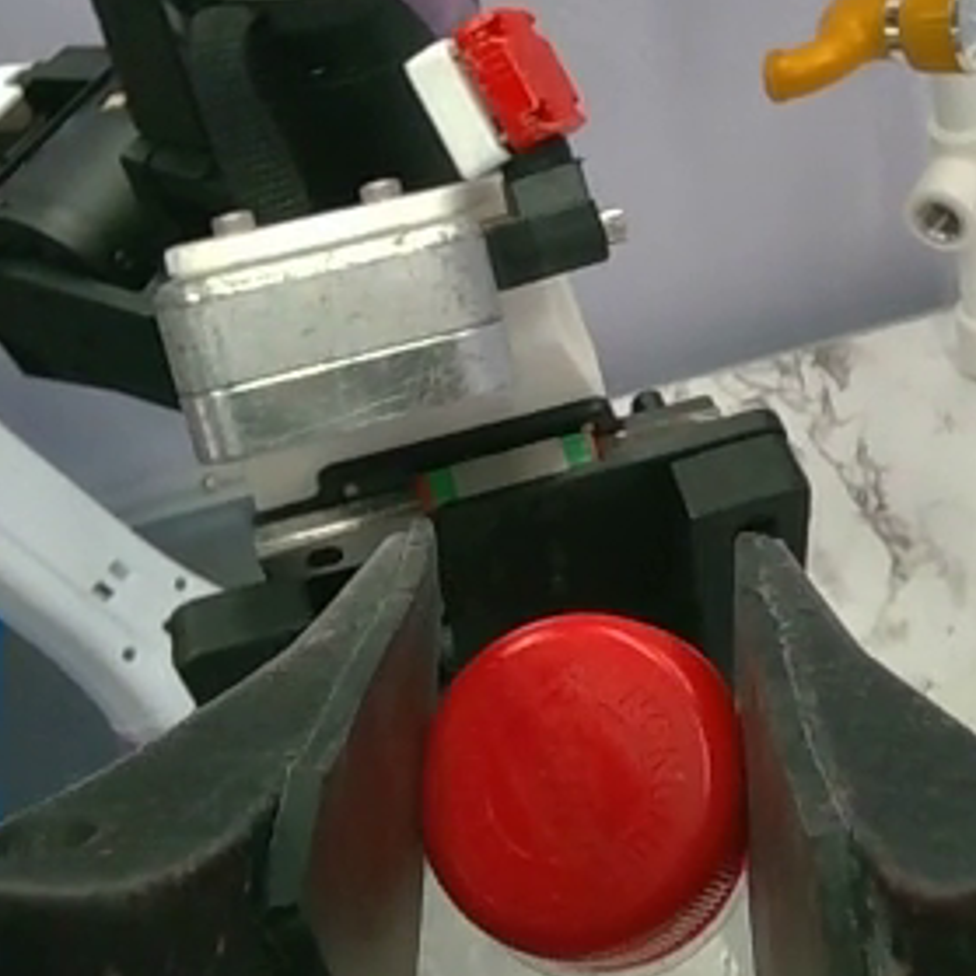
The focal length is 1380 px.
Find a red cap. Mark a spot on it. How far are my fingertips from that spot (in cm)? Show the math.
Where the fingertips would meet: pixel (603, 568), depth ≈ 14.9 cm
Red cap: pixel (582, 778), depth ≈ 11.4 cm
Ahead = object depth − fingertip depth = 11.4 − 14.9 = -3.5 cm
Right of the fingertips ≈ 0.0 cm
Down from the fingertips ≈ 1.3 cm
Distance = √(ahead² + right² + down²) = √((-3.5)² + 0.0² + 1.3²) = 3.7 cm
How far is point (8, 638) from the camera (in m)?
0.797
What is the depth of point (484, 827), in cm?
11.2
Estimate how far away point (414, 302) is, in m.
0.173
